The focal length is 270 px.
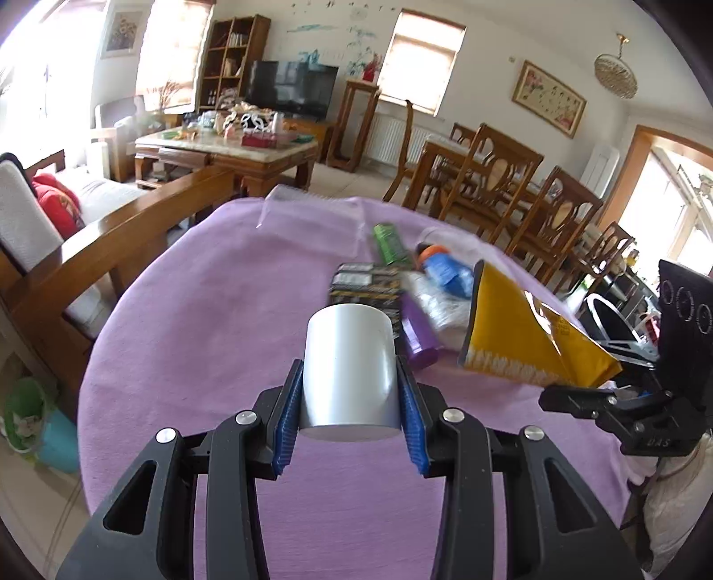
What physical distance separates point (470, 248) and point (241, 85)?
3.904 m

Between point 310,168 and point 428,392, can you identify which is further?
point 310,168

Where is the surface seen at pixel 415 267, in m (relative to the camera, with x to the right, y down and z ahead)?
(0.068, -0.033, 0.282)

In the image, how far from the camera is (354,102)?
2634mm

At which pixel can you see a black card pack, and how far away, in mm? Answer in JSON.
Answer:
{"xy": [368, 286], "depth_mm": 235}

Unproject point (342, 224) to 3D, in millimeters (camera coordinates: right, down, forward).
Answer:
(-9, -93, 336)

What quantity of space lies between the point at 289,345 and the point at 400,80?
11.998 ft

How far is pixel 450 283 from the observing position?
0.778 ft

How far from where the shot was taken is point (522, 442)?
59 mm

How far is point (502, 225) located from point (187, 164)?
212.1cm

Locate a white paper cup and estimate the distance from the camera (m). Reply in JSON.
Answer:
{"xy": [350, 366], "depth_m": 0.091}

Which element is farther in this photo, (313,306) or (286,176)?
(286,176)

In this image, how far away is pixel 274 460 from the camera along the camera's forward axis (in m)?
0.063

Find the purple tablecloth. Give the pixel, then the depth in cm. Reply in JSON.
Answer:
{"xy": [214, 330], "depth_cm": 17.5}

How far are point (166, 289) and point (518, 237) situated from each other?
1892 millimetres

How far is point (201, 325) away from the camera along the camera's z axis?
0.174 meters

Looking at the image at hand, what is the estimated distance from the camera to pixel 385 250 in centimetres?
30.0

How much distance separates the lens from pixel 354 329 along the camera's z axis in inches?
3.97

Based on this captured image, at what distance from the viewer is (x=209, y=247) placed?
23.6cm

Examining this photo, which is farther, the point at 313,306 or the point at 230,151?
the point at 230,151
